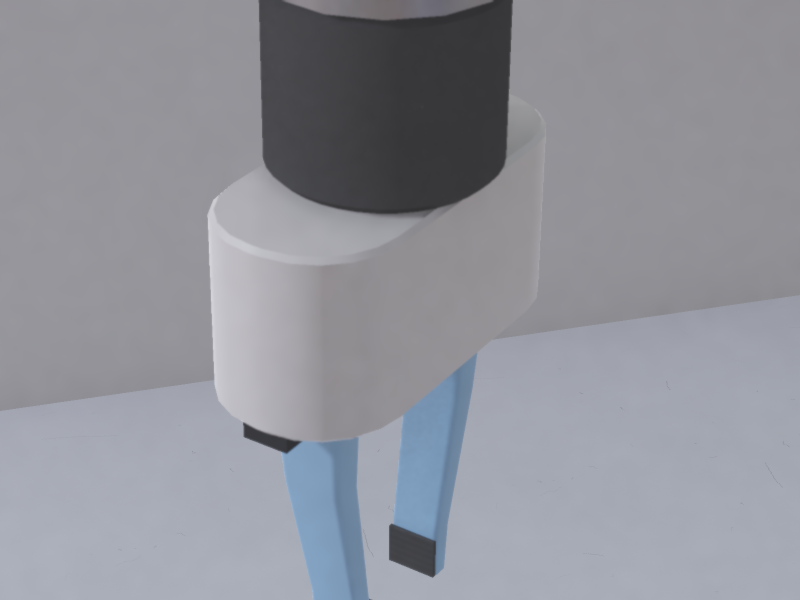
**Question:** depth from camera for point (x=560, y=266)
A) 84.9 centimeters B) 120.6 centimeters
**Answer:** B)

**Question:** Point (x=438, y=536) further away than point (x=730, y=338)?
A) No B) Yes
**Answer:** A)

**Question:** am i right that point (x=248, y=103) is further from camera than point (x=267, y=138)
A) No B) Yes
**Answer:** B)

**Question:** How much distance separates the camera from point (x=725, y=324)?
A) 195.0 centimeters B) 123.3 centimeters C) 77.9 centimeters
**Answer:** B)

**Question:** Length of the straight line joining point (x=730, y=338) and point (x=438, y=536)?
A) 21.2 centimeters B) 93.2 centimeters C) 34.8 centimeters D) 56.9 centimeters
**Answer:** D)

